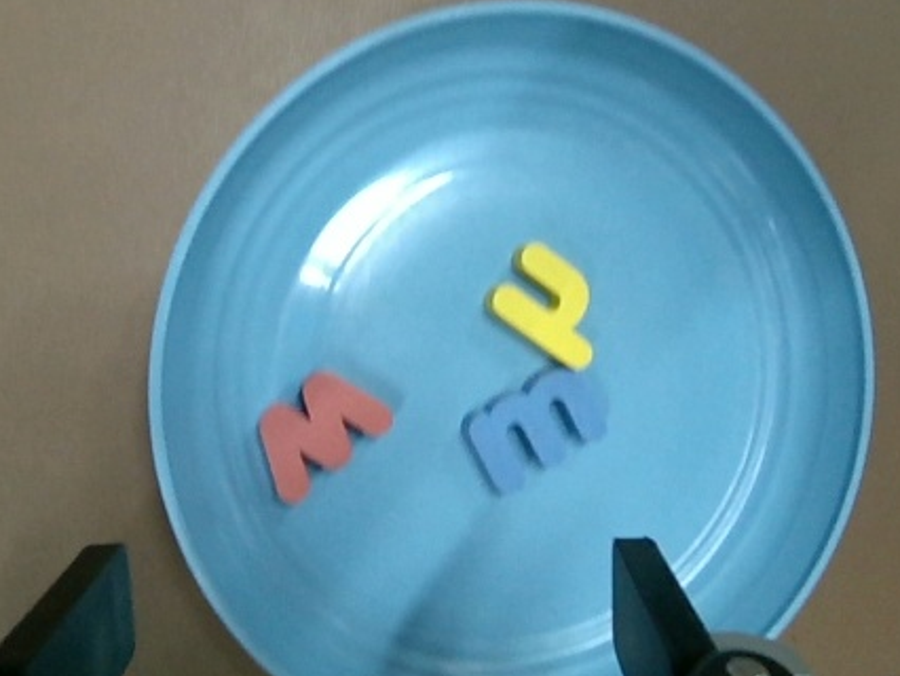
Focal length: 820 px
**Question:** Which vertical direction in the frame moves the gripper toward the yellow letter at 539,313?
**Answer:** up

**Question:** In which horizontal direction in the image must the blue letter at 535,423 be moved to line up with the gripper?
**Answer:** left

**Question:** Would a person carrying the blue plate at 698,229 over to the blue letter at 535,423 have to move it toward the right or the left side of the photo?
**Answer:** left

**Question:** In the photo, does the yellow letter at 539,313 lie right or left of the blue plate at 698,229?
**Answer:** left

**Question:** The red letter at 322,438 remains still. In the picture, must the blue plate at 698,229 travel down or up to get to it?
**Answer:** down

